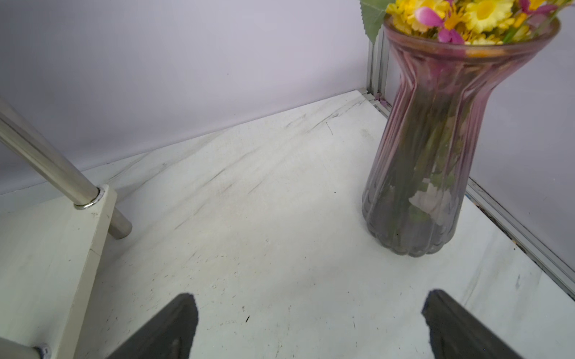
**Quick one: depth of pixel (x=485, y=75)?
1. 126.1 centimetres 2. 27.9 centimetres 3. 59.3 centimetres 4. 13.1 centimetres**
4

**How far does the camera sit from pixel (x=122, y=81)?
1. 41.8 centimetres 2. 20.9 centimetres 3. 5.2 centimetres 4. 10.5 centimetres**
1

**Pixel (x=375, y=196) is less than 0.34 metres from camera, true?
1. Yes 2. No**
1

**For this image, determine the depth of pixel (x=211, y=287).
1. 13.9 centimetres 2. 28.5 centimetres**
2

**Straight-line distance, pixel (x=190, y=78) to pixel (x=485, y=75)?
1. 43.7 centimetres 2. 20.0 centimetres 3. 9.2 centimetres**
1

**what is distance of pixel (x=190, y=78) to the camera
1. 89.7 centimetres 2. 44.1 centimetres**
2

